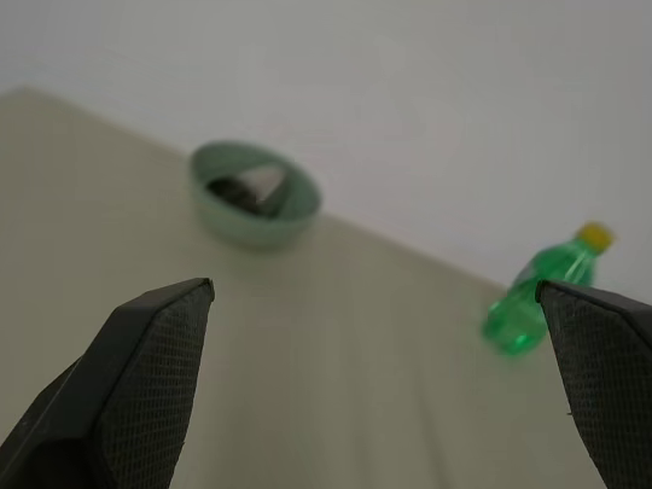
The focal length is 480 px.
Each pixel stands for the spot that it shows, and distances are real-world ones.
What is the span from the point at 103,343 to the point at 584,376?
8.2 cm

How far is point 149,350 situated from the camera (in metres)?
0.070

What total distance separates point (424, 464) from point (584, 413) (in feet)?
1.025

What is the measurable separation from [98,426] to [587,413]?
0.079 metres

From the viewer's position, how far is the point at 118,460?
6.1 cm

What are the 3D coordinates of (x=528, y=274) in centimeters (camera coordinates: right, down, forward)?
(20.2, 3.0, 47.0)

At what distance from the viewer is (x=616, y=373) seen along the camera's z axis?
0.245ft

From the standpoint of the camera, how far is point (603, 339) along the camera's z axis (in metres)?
0.078

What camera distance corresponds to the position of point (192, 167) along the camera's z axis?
49.1cm

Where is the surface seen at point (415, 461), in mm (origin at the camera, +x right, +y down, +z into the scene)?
(70, 169, 361)

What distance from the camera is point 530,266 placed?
47.4 cm

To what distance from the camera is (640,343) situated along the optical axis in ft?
0.225

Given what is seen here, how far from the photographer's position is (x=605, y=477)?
0.249ft

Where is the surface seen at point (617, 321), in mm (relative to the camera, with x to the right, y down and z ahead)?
(46, 12, 74)

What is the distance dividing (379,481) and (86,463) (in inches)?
12.56

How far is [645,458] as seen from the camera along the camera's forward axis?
2.63 inches

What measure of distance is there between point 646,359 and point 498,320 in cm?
45.0
